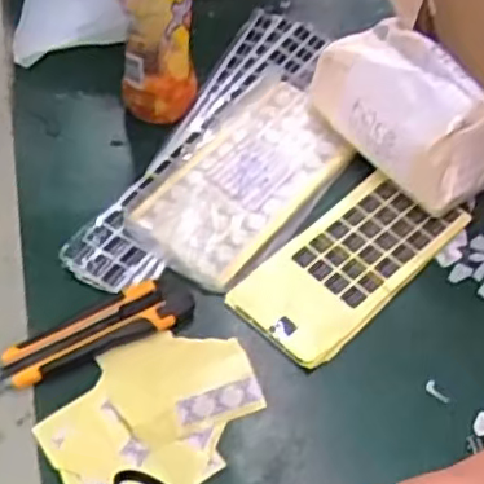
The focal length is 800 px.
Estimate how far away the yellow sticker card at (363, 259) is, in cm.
63.8
